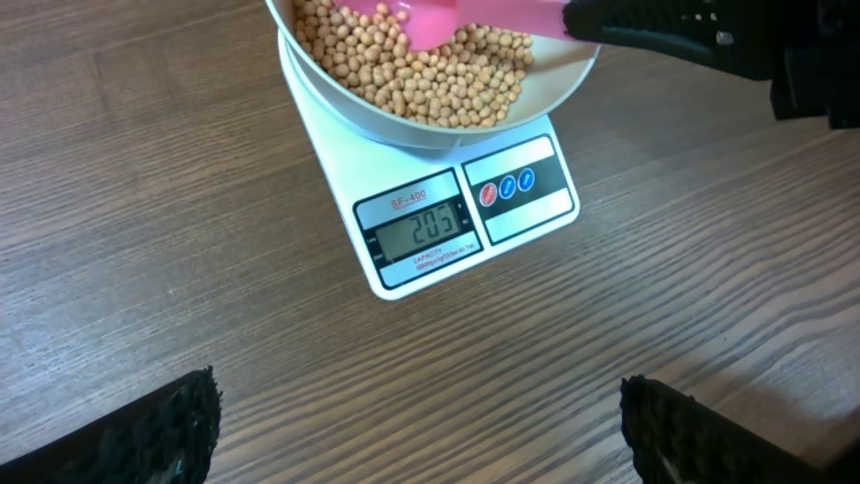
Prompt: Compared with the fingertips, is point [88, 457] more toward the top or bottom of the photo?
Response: bottom

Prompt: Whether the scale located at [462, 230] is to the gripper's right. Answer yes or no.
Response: yes

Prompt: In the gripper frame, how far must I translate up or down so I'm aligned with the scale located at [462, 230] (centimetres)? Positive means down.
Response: 4.0

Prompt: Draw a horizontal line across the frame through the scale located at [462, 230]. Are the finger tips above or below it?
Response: below

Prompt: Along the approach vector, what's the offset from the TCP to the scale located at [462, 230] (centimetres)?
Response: 17.6

